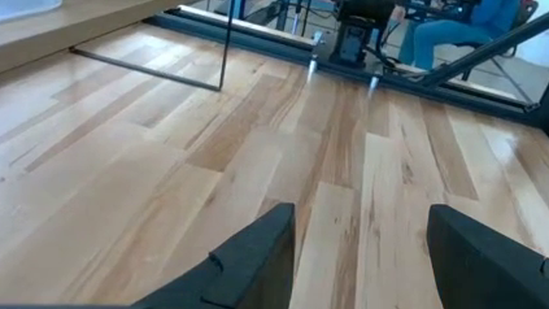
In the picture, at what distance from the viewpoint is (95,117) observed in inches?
17.74

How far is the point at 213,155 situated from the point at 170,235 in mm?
120

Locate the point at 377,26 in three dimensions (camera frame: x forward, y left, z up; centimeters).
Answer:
(68.0, -17.1, 21.2)

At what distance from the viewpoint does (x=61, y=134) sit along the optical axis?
0.414 meters

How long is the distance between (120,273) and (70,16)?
159mm

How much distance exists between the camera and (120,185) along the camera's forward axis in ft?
1.197

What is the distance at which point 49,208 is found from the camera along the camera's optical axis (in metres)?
0.330

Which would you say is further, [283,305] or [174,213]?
[174,213]

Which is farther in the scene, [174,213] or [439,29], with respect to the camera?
[439,29]

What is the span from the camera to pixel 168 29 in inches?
29.60

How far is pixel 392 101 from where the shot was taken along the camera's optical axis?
657 mm

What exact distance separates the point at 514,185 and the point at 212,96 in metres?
0.392

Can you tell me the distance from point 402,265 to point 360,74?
43.6cm

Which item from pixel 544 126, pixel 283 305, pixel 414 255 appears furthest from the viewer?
pixel 544 126

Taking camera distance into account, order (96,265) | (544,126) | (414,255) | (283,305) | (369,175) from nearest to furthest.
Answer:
(283,305) → (96,265) → (414,255) → (369,175) → (544,126)

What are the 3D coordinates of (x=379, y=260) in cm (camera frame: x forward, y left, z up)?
(33.3, -8.6, -8.6)

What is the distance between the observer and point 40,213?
32.3 cm

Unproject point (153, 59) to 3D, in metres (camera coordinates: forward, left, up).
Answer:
(0.617, 0.166, 0.134)

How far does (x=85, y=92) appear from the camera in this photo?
49.4 cm

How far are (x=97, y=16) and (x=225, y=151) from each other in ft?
0.665

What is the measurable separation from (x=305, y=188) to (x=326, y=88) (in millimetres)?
283

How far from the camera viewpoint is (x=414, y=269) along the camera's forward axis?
0.330 meters

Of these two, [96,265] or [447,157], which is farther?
[447,157]
